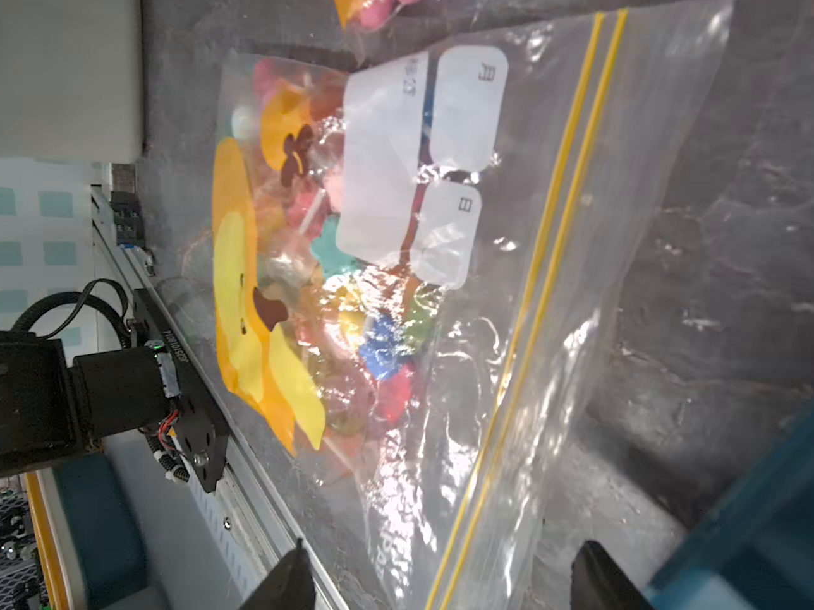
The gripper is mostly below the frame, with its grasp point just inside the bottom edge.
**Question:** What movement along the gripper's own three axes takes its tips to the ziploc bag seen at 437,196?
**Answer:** You'd move 0.2cm left, 6.7cm up and 7.3cm forward.

